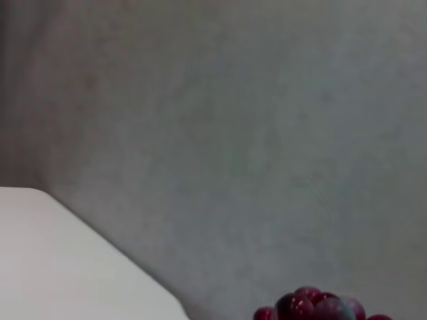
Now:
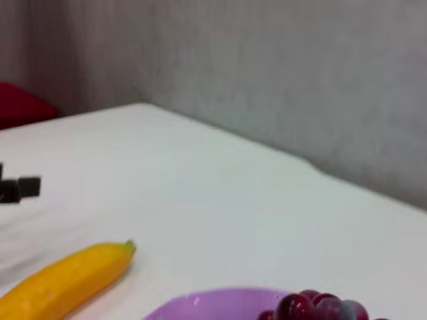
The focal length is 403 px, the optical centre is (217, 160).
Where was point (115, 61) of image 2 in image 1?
[27, 138]
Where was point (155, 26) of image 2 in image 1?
[77, 122]
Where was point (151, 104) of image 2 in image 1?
[45, 193]
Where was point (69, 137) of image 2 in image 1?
out of view
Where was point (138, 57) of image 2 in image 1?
[50, 144]
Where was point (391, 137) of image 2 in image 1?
[256, 300]
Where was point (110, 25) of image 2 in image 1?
[34, 105]
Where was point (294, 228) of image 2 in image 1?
out of view
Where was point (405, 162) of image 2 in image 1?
out of view
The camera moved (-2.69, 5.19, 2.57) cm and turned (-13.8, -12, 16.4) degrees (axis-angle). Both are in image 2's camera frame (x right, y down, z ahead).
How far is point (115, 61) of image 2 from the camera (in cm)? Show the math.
Same point in image 1: (27, 138)
Lens distortion: small
With the camera's turn undone = (27, 138) rotated by (13.8, 12, -16.4) degrees = (106, 85)
Disparity in y = 85 - 61 = 24 px
Pixels from centre = 85 - 160 = -75 px
Depth = (focal length * move down - pixels from centre * move ahead) / disparity = (403 * 5.19 - (-75) * 2.57) / 24 = (2091.57 - (-192.75)) / 24 = 2284.32 / 24 = 95.2 cm
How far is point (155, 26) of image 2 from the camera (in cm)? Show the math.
Same point in image 1: (77, 122)
Lens distortion: small
With the camera's turn undone = (77, 122) rotated by (13.8, 12, -16.4) degrees = (143, 55)
Disparity in y = 55 - 26 = 29 px
Pixels from centre = 55 - 160 = -105 px
Depth = (focal length * move down - pixels from centre * move ahead) / disparity = (403 * 5.19 - (-105) * 2.57) / 29 = (2091.57 - (-269.85)) / 29 = 2361.42 / 29 = 81.4 cm
